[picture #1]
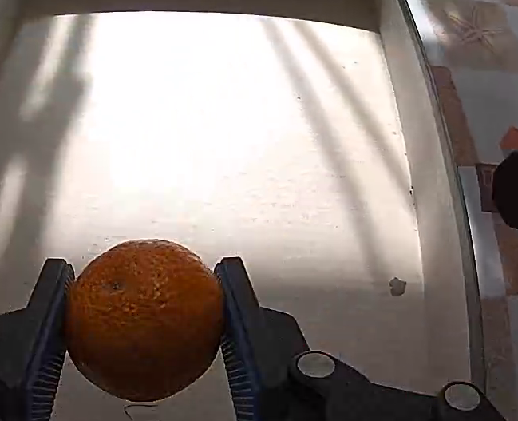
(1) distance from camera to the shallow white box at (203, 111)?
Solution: About 0.218 m
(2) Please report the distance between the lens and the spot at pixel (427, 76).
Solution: About 0.202 m
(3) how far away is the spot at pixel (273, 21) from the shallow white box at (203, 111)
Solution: About 0.072 m
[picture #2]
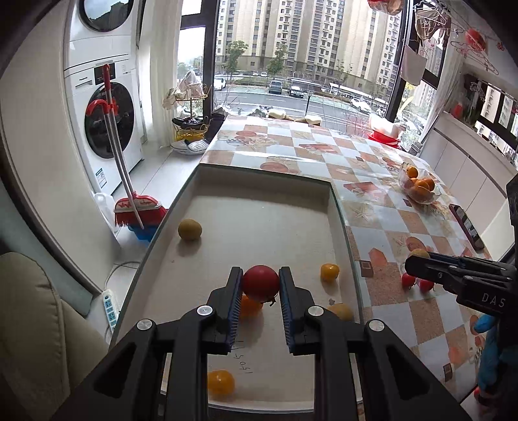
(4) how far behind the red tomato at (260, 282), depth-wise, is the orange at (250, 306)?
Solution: About 0.046 m
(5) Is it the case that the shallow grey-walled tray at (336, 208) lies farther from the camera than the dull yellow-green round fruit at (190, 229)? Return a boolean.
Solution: True
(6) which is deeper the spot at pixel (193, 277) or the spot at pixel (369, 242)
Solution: The spot at pixel (369, 242)
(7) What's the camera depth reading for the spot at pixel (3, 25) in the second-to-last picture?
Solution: About 0.214 m
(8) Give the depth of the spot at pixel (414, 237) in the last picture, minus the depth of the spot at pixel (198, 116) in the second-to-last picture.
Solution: 0.062 m
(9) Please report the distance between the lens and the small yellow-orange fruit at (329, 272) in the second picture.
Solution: About 0.201 m
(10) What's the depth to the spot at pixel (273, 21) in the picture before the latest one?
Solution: About 0.249 m
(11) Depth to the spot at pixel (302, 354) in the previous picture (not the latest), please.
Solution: About 0.089 m
